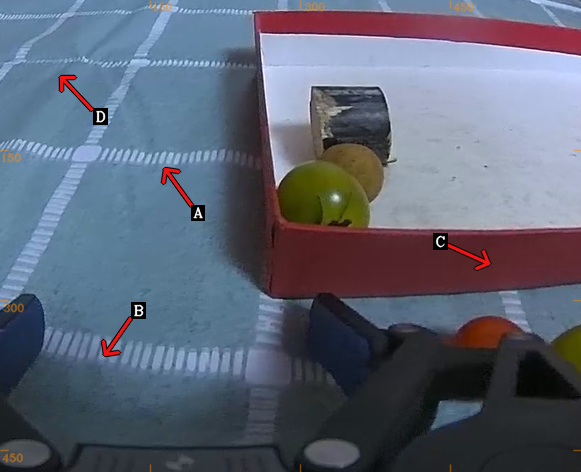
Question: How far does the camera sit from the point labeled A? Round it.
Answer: 22 cm

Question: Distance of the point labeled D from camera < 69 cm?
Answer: yes

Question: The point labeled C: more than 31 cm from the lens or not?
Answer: no

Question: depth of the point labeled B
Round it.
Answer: 15 cm

